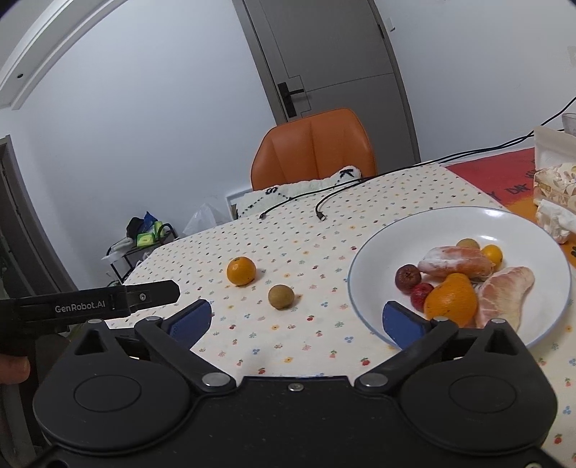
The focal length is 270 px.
If a caption for this image read 'the small yellow fruit at column 280, row 296 is on the left, the small red fruit at column 421, row 291 is on the right', would the caption contain an error?

No

Would the small red fruit at column 421, row 291 take up less of the picture if it were relocated to the large orange at column 241, row 272's position?

Yes

If this photo were printed on thin paper and viewed from the printed side, on which side would the plate at column 405, row 241 be: left or right?

Right

Knock the small yellow fruit at column 280, row 296 into the small red fruit at column 421, row 291: which way does the small red fruit at column 421, row 291 go on camera, left or right?

Right

